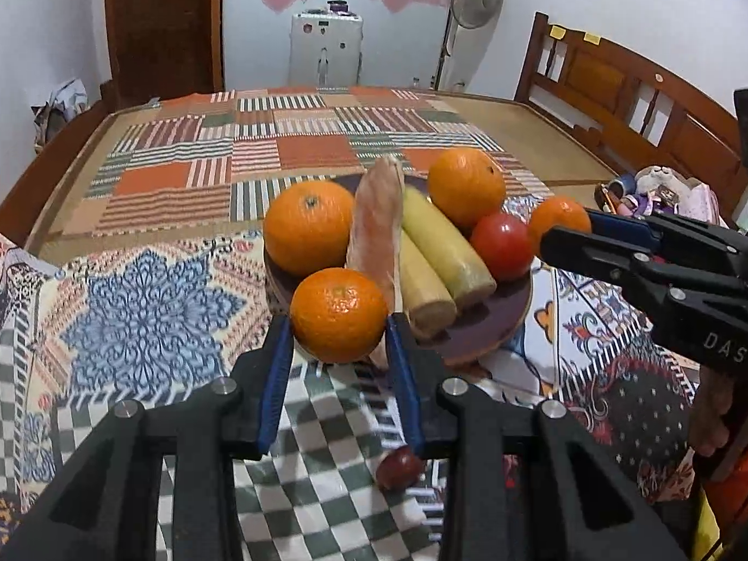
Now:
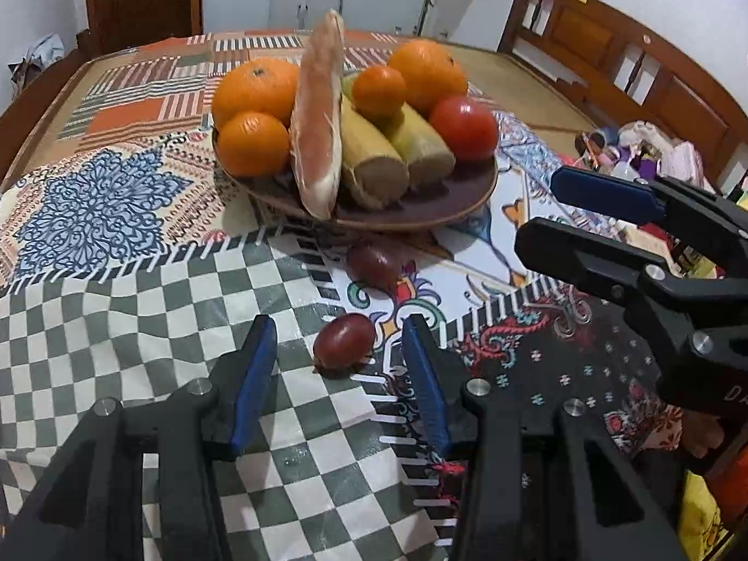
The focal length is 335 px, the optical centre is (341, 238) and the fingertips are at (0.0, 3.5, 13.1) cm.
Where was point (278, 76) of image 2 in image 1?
[331, 207]
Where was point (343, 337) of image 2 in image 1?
[402, 466]
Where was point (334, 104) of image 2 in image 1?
[394, 259]
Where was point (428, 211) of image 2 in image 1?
[472, 339]
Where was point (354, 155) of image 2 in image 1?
[410, 300]
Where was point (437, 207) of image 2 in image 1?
[480, 332]
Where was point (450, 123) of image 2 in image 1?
[491, 245]
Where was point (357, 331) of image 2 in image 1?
[414, 460]
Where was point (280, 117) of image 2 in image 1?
[338, 261]
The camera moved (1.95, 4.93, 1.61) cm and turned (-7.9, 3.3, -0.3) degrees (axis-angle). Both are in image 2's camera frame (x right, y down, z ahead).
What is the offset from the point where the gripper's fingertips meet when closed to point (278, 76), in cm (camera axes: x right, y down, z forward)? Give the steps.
Match in image 1: (331, 207)
Lens distortion: too large to triangulate
Depth ≈ 17.4 cm
Right of the camera ≈ -3.6 cm
Down from the camera ≈ -9.3 cm
Offset = (right, down, depth) - fingertips = (-3.6, -9.3, 17.4) - (0.0, 3.5, 13.1) = (-3.6, -12.8, 4.3) cm
Between the fingers? no
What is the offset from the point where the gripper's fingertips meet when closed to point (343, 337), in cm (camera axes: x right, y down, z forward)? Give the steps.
Match in image 1: (402, 466)
Lens distortion: too large to triangulate
Depth ≈ 12.6 cm
Right of the camera = (x - centre x) * depth / focal length = (343 - 341) * 12.6 / 335 = 0.1 cm
Down from the camera = (y - centre y) * depth / focal length = (337 - 238) * 12.6 / 335 = 3.7 cm
Offset = (right, down, depth) - fingertips = (0.1, 3.7, 12.6) - (0.0, 3.5, 13.1) = (0.1, 0.2, -0.5) cm
Between the fingers? yes
